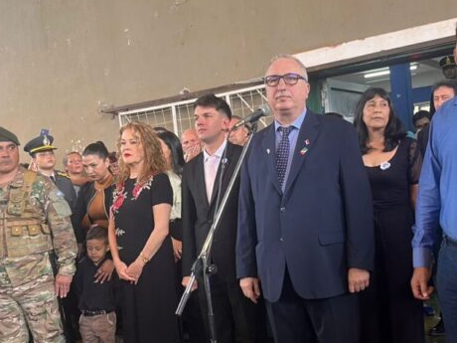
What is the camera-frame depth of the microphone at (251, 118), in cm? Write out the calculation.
Opposite edges: (231, 129), (269, 114)
True size parallel to the image plane ≈ 18.2 cm
Apparent size = √((269 − 231)² + (129 − 114)²) = 41 px
Focal length ≈ 560 px
Depth = focal length × true size / apparent size = 560 × 18.2 / 41 = 248.6 cm
